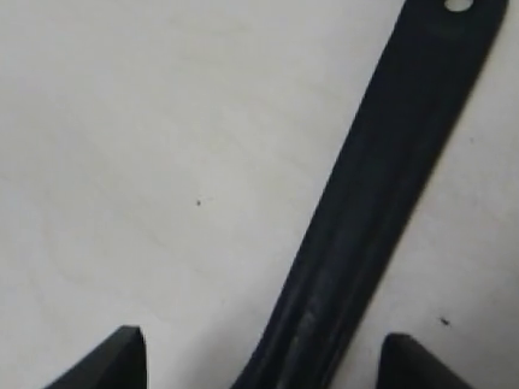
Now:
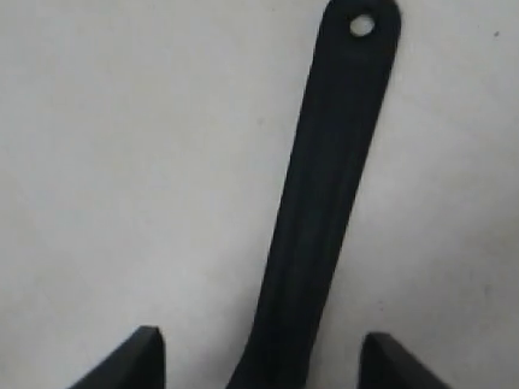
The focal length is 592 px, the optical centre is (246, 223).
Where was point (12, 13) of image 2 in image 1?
out of view
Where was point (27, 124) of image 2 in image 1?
out of view
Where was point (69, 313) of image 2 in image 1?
out of view
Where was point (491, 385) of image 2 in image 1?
out of view
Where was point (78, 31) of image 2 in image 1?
out of view
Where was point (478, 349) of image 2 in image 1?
out of view
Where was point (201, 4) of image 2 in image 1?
out of view
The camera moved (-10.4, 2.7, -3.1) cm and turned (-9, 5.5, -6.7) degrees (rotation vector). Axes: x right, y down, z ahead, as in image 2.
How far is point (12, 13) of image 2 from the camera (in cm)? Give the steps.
Match in image 1: out of view, so can't triangulate
Depth ≈ 20.1 cm
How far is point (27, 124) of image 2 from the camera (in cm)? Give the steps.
Match in image 1: out of view, so can't triangulate
Depth ≈ 19.9 cm
